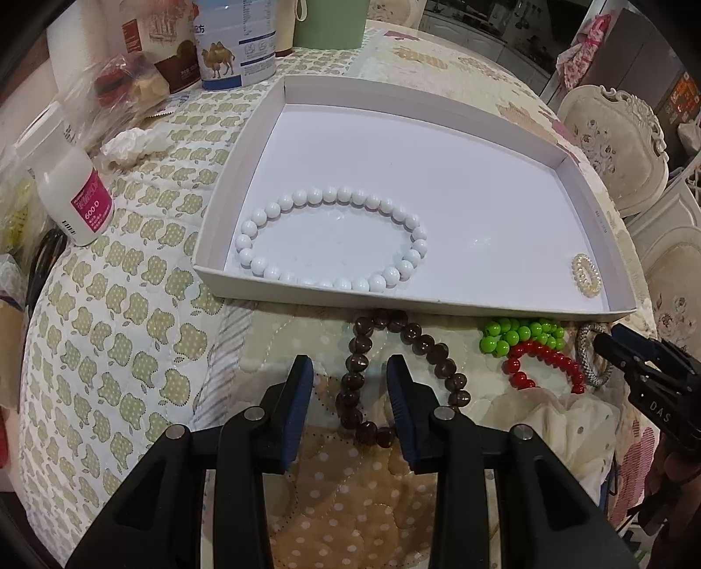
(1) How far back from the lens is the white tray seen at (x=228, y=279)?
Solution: 0.107 metres
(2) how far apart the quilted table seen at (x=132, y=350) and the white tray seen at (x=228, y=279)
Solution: 0.081 metres
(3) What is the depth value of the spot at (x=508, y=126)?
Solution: 0.212 metres
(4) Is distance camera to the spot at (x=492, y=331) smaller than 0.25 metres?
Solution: yep
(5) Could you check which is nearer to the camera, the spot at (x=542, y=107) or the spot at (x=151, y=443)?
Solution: the spot at (x=151, y=443)
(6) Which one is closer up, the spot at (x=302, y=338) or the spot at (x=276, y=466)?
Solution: the spot at (x=276, y=466)
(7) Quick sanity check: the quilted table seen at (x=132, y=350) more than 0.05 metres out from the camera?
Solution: yep
